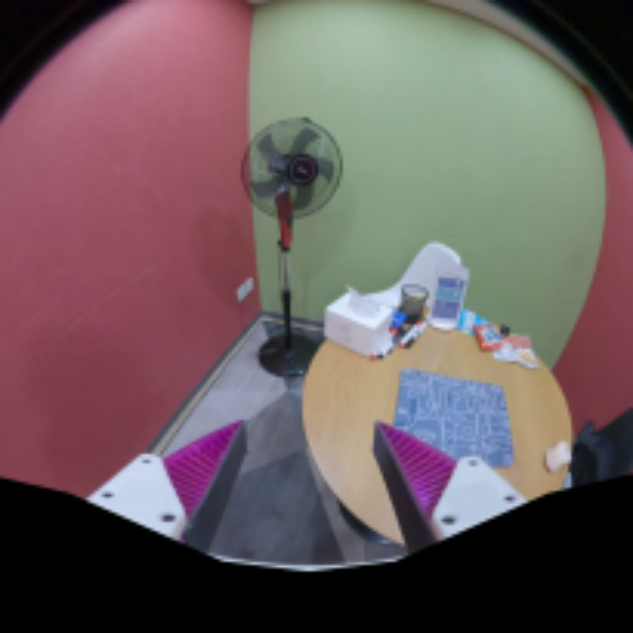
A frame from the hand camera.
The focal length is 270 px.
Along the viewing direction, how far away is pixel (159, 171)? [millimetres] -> I'd estimate 849 mm.
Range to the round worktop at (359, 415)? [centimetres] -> 53.6 cm, roughly.
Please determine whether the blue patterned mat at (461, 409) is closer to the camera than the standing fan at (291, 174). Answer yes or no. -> yes
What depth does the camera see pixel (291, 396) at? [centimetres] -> It's 145.5 cm away.
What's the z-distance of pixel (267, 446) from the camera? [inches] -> It's 46.9 in away.
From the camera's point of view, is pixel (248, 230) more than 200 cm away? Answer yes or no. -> no
